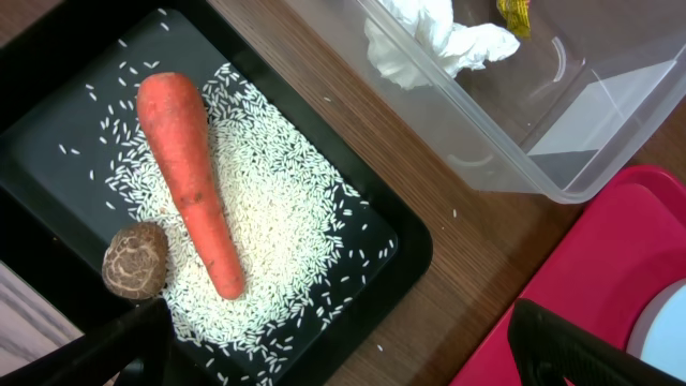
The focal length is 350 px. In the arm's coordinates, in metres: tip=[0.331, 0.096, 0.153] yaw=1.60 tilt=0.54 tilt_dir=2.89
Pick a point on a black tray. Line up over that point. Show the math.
Black tray: pixel (70, 42)
Spot straight below the gripper: (306, 253)
Error right in the image ≈ -0.154 m
Error up in the image ≈ 0.138 m
Image right, in the arm's axes = (cos(yaw), sin(yaw)) = (cos(1.60), sin(1.60)) = (-0.029, 1.000)
Image up, in the arm's axes = (-sin(yaw), cos(yaw)) = (-1.000, -0.029)
Move = error right × image right + error up × image up = -0.154 × (-0.029, 1.000) + 0.138 × (-1.000, -0.029) = (-0.134, -0.158) m
New position = tip + move = (0.331, 0.096) + (-0.134, -0.158) = (0.197, -0.062) m
Length of the move = √((-0.134)² + (-0.158)²) = 0.207 m
Already lined up (within 0.02 m)? 0.207 ≥ 0.02, so no
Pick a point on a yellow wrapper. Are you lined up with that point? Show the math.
Yellow wrapper: pixel (520, 25)
Spot straight below the gripper: (306, 253)
Error right in the image ≈ 0.155 m
Error up in the image ≈ 0.171 m
Image right, in the arm's axes = (cos(yaw), sin(yaw)) = (cos(1.60), sin(1.60)) = (-0.029, 1.000)
Image up, in the arm's axes = (-sin(yaw), cos(yaw)) = (-1.000, -0.029)
Move = error right × image right + error up × image up = 0.155 × (-0.029, 1.000) + 0.171 × (-1.000, -0.029) = (-0.175, 0.150) m
New position = tip + move = (0.331, 0.096) + (-0.175, 0.150) = (0.156, 0.246) m
Length of the move = √((-0.175)² + 0.150²) = 0.230 m
Lined up (within 0.02 m)? 0.230 ≥ 0.02, so no
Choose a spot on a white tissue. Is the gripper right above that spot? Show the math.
White tissue: pixel (461, 46)
Spot straight below the gripper: (306, 253)
Error right in the image ≈ 0.101 m
Error up in the image ≈ 0.144 m
Image right, in the arm's axes = (cos(yaw), sin(yaw)) = (cos(1.60), sin(1.60)) = (-0.029, 1.000)
Image up, in the arm's axes = (-sin(yaw), cos(yaw)) = (-1.000, -0.029)
Move = error right × image right + error up × image up = 0.101 × (-0.029, 1.000) + 0.144 × (-1.000, -0.029) = (-0.147, 0.097) m
New position = tip + move = (0.331, 0.096) + (-0.147, 0.097) = (0.184, 0.193) m
Length of the move = √((-0.147)² + 0.097²) = 0.176 m
Lined up (within 0.02 m)? 0.176 ≥ 0.02, so no
